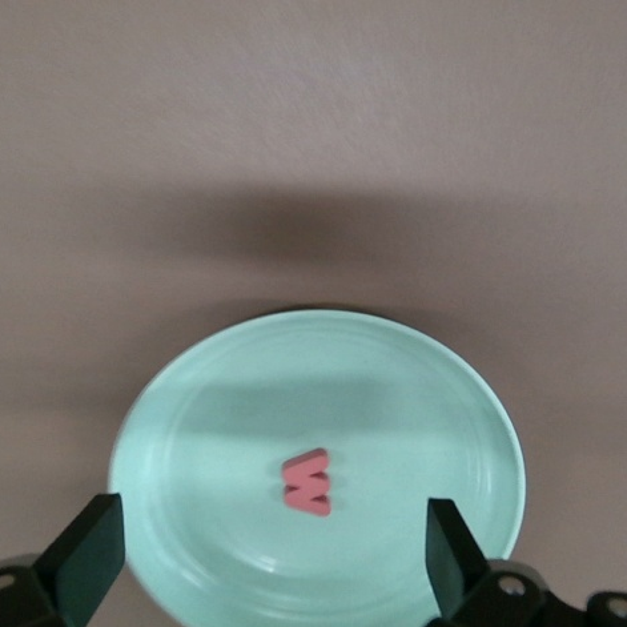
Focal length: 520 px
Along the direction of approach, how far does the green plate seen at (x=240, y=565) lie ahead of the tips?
About 10.6 centimetres
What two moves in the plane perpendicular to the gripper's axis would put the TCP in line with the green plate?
2.8 centimetres to the left, 8.5 centimetres down
